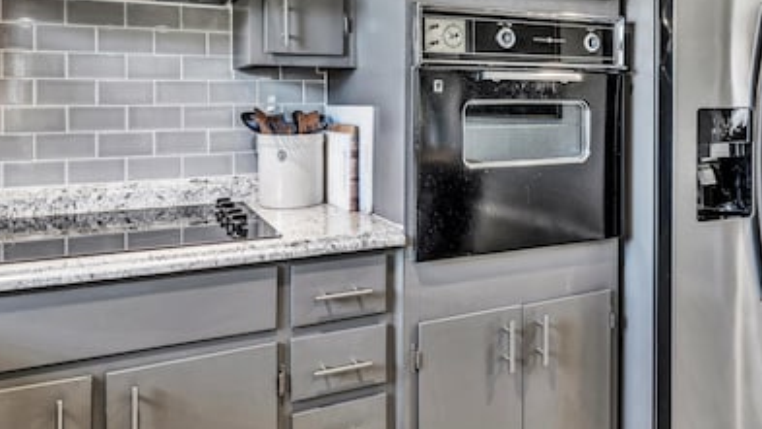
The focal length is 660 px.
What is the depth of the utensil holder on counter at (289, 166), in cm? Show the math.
Edge pixels: (289, 134), (289, 209)
Actual size: about 24.7 cm
Size in the image = 209 - 134 = 75 px
Depth = focal length * actual size / size in the image = 660 * 24.7 / 75 = 217.4 cm
